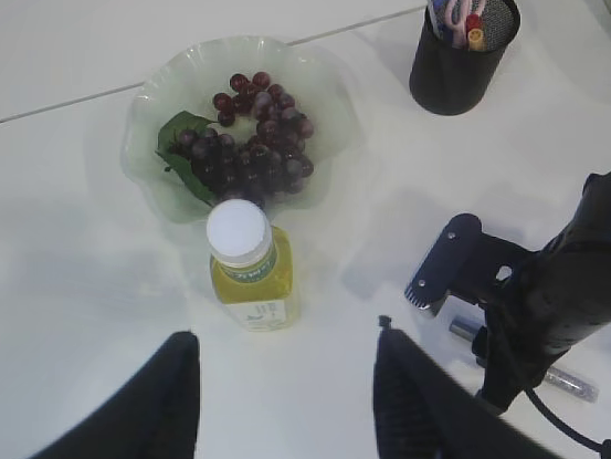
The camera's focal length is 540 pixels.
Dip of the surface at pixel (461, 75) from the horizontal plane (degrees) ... 87
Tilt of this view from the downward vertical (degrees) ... 21
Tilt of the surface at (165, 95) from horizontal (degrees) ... 37
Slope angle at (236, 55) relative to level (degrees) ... 34
